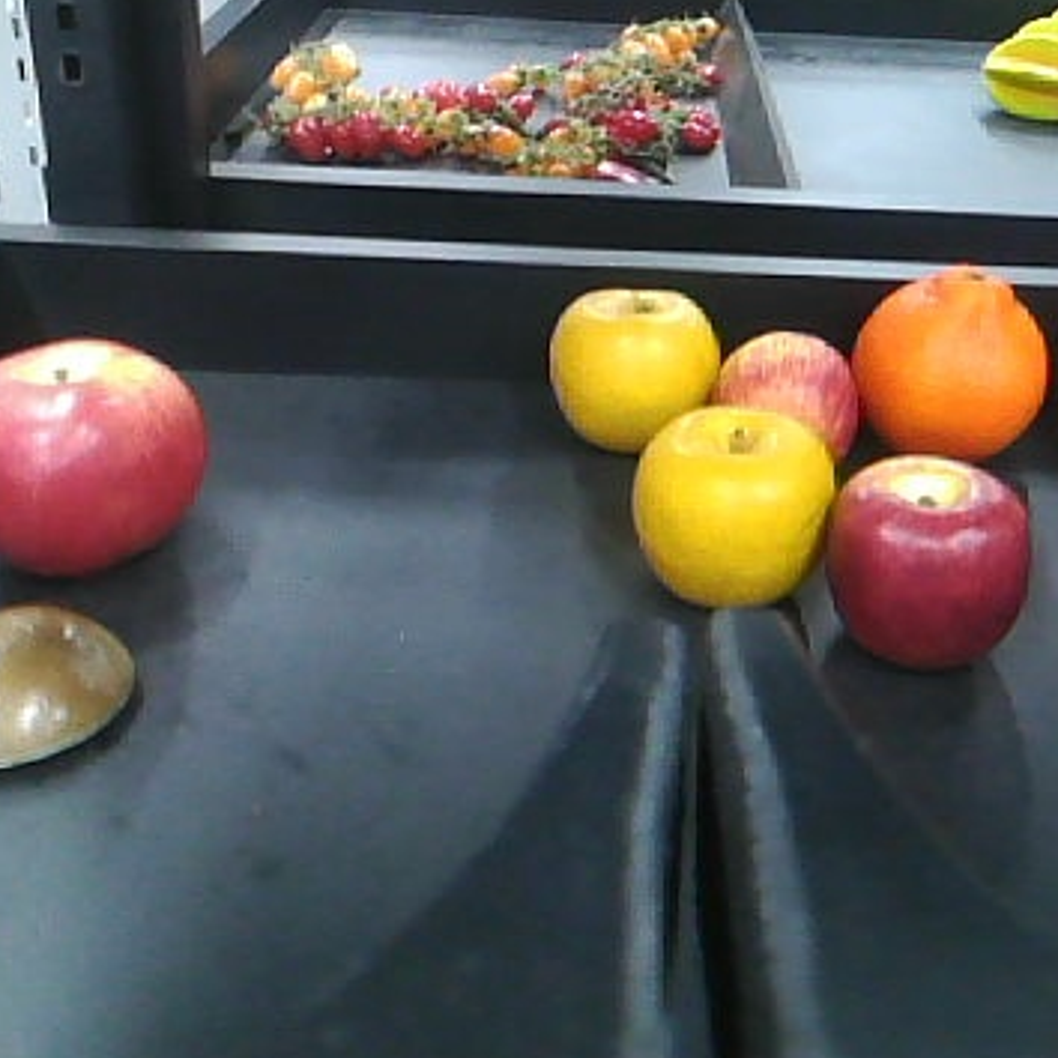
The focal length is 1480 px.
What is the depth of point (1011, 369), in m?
0.691
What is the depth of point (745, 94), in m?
1.201
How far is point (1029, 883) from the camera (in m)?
0.474
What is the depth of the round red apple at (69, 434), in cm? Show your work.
Actual span ≈ 8.9 cm
Edges: (41, 348), (113, 563)
Span in the image = √((113 − 41)² + (563 − 348)²) = 227 px
Distance = focal length × actual span / span in the image = 1480 × 8.9 / 227 = 58.0 cm
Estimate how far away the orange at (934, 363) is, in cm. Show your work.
Actual span ≈ 9.2 cm
Edges: (853, 363), (1047, 363)
Span in the image = 1047 − 853 = 194 px
Distance = focal length × actual span / span in the image = 1480 × 9.2 / 194 = 70.2 cm
